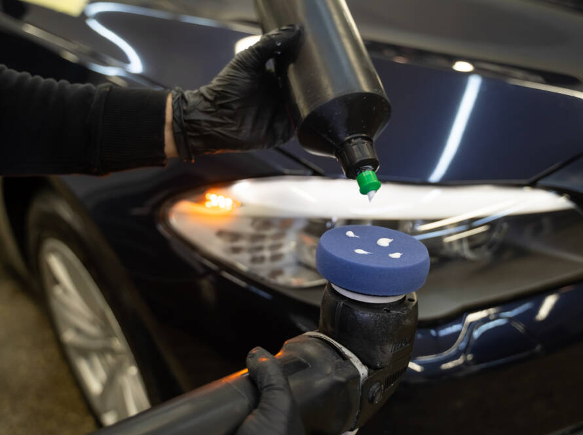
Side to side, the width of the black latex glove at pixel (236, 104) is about 84 millimetres.
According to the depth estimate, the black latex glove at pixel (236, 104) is 745 millimetres from the camera.
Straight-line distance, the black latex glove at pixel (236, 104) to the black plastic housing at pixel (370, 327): 280 millimetres.
